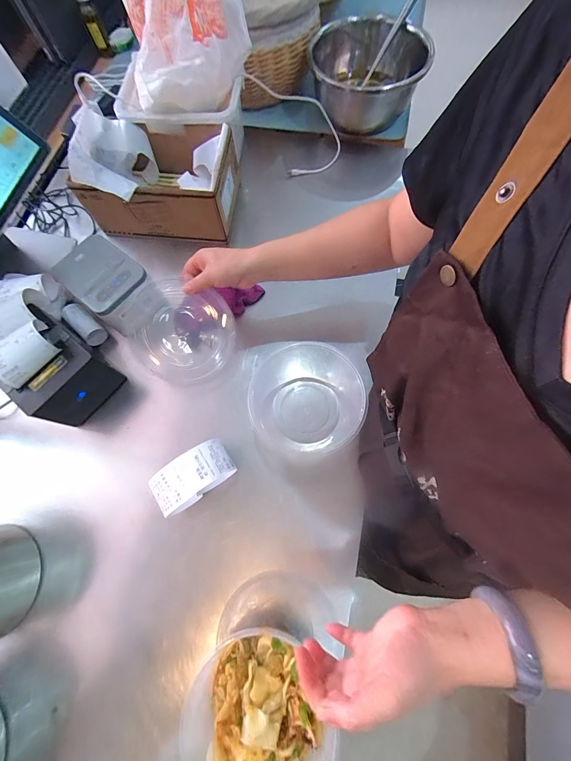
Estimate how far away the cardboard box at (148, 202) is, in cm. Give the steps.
Edges: (68, 187), (231, 135)
True size ≈ 34.1 cm
Apparent size = √((231 − 68)² + (187 − 135)²) = 171 px
Focal length ≈ 300 px
Distance from the camera = focal length × true size / apparent size = 300 × 34.1 / 171 = 59.8 cm
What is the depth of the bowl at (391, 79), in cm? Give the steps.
Edges: (308, 58), (434, 58)
True size ≈ 28.2 cm
Apparent size = 434 − 308 = 126 px
Distance from the camera = focal length × true size / apparent size = 300 × 28.2 / 126 = 67.1 cm
